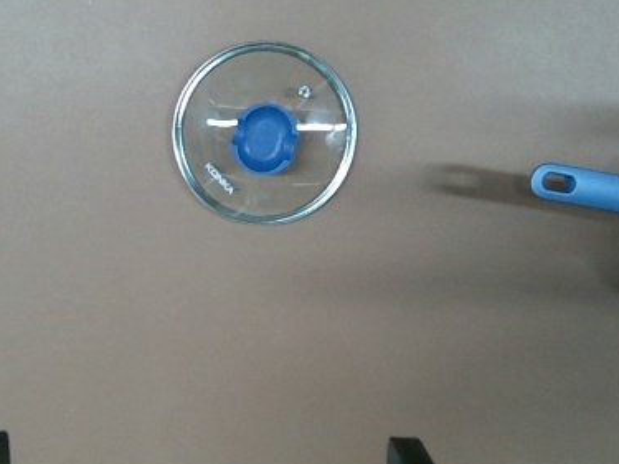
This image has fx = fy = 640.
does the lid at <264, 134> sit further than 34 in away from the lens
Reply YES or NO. NO
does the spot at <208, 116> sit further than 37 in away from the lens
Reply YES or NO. NO
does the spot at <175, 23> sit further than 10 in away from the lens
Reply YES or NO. YES
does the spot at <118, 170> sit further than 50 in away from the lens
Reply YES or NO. NO
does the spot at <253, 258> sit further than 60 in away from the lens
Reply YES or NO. NO
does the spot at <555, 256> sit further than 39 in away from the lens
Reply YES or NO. NO
